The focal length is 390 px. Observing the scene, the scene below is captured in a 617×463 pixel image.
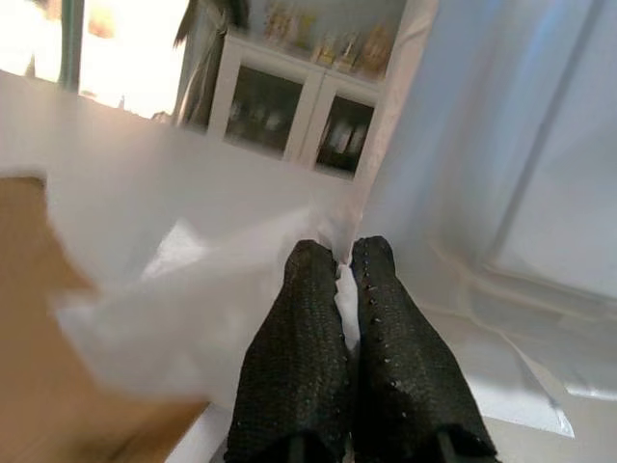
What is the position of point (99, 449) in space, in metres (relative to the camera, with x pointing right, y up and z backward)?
(-0.079, -0.084, -0.147)

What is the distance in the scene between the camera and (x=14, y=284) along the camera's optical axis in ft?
0.640

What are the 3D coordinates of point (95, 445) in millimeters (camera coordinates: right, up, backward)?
(-81, -83, -148)

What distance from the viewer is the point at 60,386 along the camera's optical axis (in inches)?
6.47

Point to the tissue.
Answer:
(194, 298)

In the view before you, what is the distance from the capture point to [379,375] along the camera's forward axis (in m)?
0.057

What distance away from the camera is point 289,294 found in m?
0.068

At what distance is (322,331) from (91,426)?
5.65 inches

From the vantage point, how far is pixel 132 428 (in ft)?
0.514

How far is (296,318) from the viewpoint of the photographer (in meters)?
0.062

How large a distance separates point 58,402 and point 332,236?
0.143m

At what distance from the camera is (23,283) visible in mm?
198

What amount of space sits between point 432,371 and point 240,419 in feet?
0.094

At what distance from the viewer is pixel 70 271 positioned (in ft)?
0.748

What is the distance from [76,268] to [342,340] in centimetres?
22.7
